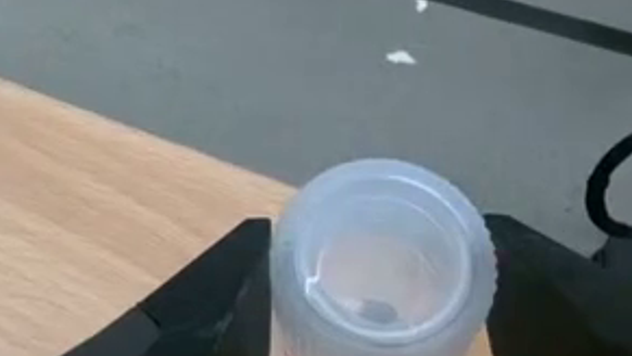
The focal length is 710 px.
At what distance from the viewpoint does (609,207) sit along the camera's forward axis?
1309 millimetres

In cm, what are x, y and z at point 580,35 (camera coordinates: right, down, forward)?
(58.4, -31.5, 154.1)

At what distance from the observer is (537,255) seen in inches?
3.56

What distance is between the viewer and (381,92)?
4.791 ft

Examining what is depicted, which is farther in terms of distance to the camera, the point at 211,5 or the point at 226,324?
the point at 211,5

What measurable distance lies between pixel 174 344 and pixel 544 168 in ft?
4.492

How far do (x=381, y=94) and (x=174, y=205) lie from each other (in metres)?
1.305

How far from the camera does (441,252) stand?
10.0 cm

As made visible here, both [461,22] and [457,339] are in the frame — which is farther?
[461,22]

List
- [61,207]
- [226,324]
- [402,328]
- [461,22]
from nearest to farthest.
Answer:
1. [226,324]
2. [402,328]
3. [61,207]
4. [461,22]

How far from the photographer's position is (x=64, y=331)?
0.158 metres

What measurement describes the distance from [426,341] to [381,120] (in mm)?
1339

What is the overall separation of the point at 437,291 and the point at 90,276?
0.097m

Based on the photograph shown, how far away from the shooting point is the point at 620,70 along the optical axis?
148.7 cm

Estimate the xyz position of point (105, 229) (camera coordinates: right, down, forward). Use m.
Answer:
(-0.051, 0.012, 0.172)

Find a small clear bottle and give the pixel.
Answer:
(381,270)

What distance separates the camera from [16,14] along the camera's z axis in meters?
1.585

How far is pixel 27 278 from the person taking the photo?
165 millimetres
